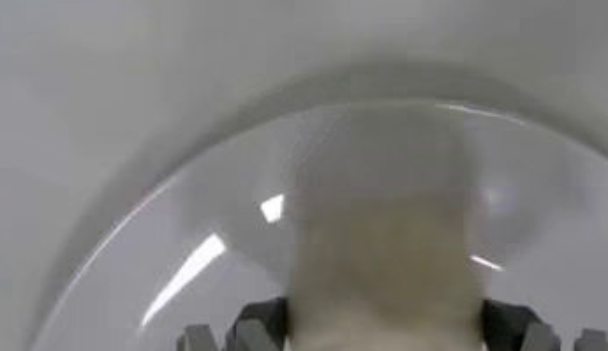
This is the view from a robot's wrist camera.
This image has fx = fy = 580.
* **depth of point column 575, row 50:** 26 cm
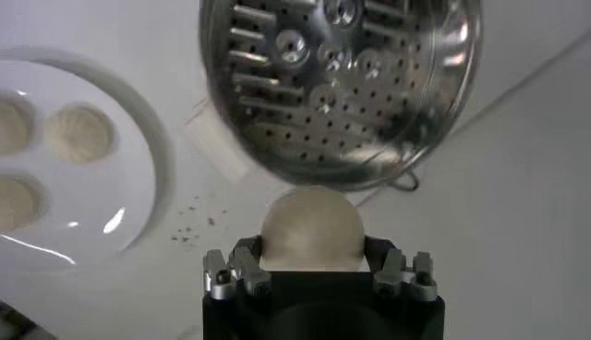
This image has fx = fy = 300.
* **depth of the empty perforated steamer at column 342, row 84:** 38 cm
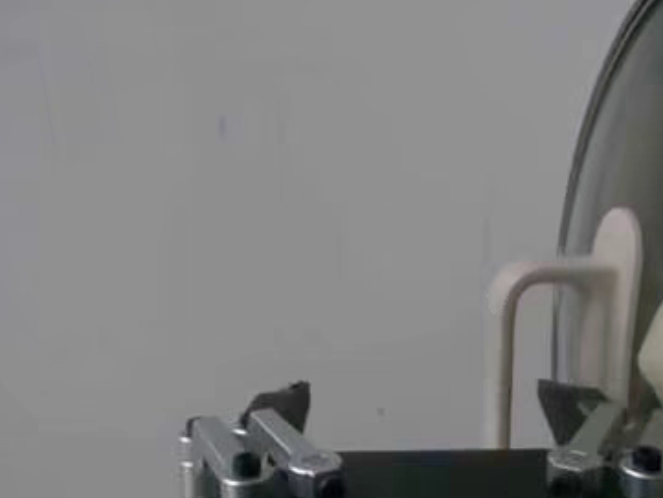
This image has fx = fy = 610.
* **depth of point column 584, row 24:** 46 cm
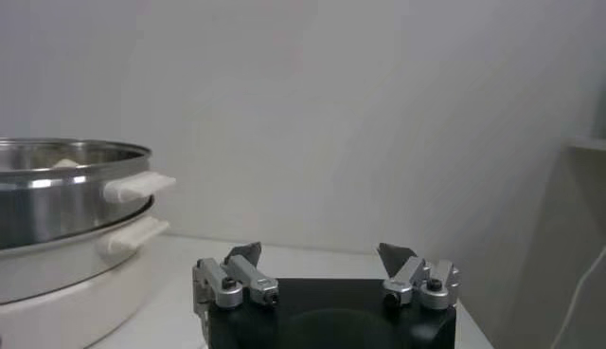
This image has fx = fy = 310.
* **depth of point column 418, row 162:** 63 cm
